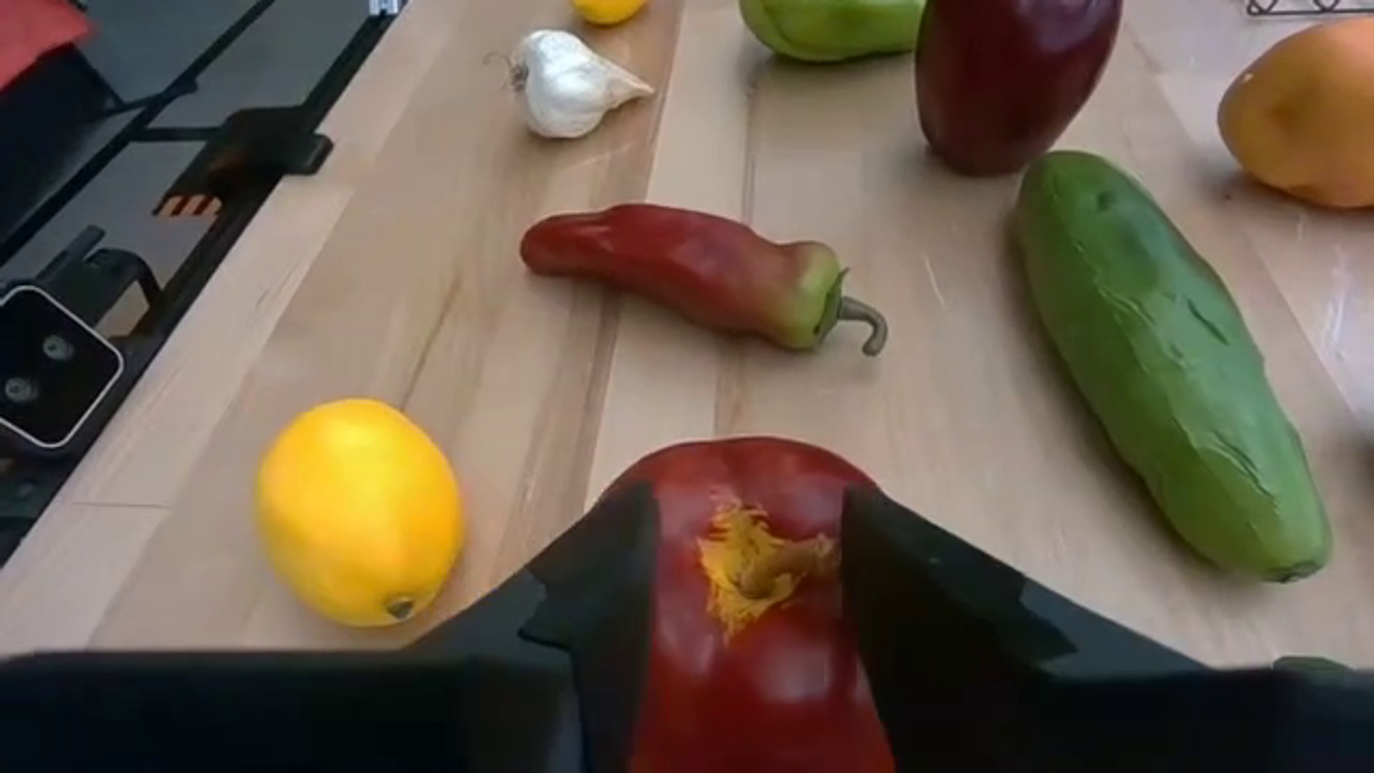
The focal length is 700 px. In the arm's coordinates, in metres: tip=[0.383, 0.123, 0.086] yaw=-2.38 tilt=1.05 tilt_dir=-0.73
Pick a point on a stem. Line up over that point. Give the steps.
Stem: at (763, 567)
Where the gripper would land: (765, 539)
Error right in the image ≈ -0.001 m
Error up in the image ≈ -0.006 m
Image right, in the arm's axes = (cos(yaw), sin(yaw)) = (cos(-2.38), sin(-2.38)) = (-0.724, -0.690)
Image up, in the arm's axes = (-sin(yaw), cos(yaw)) = (0.690, -0.724)
Move = error right * image right + error up * image up = -0.001 * (-0.724, -0.690) + (-0.006) * (0.690, -0.724) = (-0.003, 0.005) m
New position = tip + move = (0.383, 0.123) + (-0.003, 0.005) = (0.380, 0.128) m
Length of the move = sqrt((-0.003)^2 + 0.005^2) = 0.006 m
Lined up before moving (within 0.02 m)? 0.006 < 0.02, so yes
